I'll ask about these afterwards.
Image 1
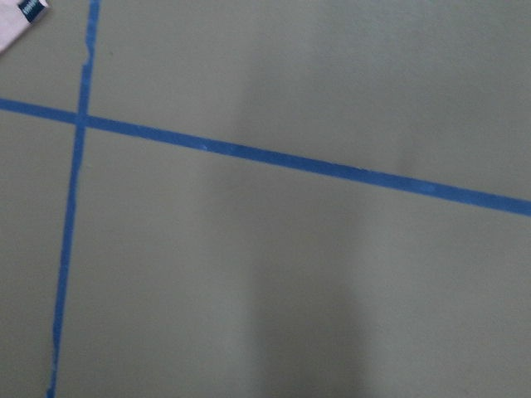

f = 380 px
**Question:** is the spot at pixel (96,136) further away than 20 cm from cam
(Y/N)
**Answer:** Y.

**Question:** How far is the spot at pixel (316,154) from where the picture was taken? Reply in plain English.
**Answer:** 28.3 cm, roughly.

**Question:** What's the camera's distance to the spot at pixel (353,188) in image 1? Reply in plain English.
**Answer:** The depth is 28.0 cm.

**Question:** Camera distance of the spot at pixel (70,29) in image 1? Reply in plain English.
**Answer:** 31.7 cm from the camera.

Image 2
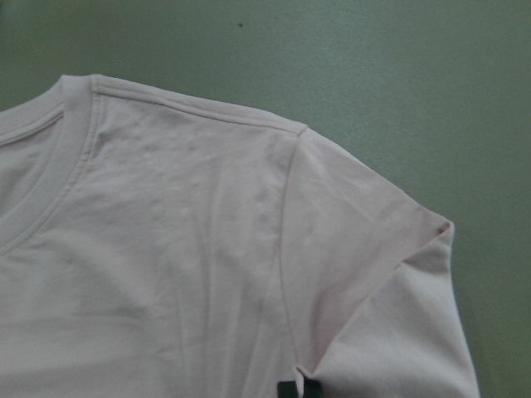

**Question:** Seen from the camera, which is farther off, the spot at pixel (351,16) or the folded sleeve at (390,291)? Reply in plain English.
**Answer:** The spot at pixel (351,16), I'd say.

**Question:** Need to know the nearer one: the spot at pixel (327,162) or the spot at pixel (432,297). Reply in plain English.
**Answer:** The spot at pixel (432,297), I think.

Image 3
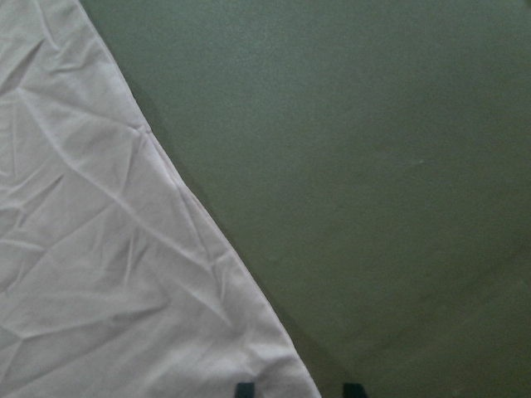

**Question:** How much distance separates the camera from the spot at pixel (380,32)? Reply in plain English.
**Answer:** About 17.4 cm.

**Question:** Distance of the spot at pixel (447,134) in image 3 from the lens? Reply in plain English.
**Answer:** 16.1 cm.

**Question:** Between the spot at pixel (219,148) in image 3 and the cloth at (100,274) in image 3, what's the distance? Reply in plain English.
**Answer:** Best guess: 7.8 cm.

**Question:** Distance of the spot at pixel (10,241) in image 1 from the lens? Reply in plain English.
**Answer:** The camera is 34.8 cm from the spot at pixel (10,241) in image 1.

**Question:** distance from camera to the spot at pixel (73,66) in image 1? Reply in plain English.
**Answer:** Looks like 31.9 cm.

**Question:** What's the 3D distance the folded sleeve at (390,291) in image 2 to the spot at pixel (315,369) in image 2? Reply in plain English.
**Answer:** It's about 4.8 cm.

